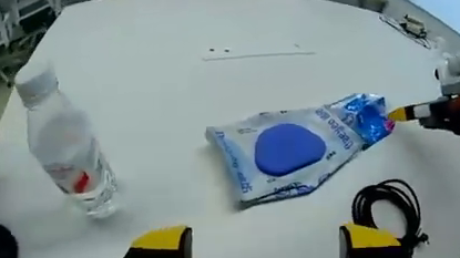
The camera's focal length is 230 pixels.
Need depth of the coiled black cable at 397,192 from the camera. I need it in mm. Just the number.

301

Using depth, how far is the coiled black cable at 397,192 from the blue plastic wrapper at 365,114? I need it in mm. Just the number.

152

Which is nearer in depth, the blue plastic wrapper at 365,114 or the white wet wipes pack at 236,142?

white wet wipes pack

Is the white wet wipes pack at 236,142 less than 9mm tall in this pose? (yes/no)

no

